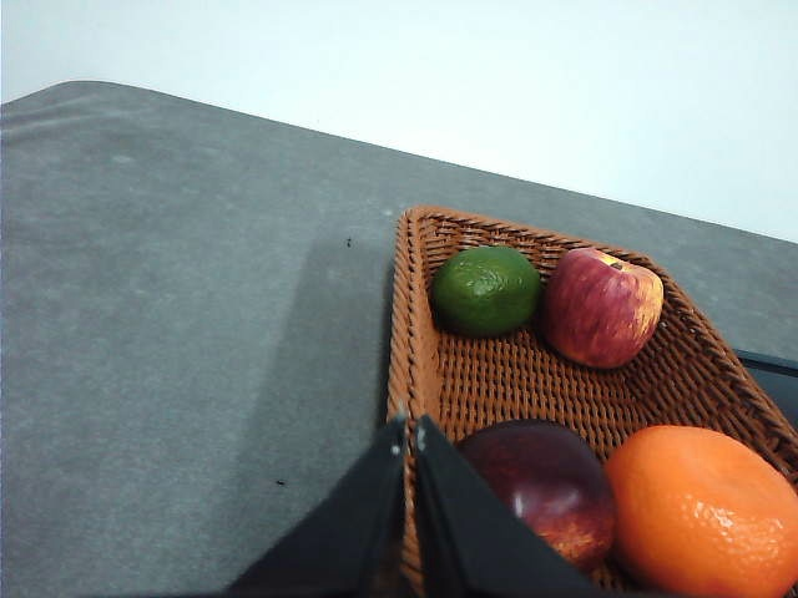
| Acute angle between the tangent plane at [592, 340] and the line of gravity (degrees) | 1° |
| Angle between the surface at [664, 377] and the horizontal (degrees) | 65° |
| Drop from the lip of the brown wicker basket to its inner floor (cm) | 5.3 cm |
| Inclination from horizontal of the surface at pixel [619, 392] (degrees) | 2° |
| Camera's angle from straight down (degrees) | 59° |
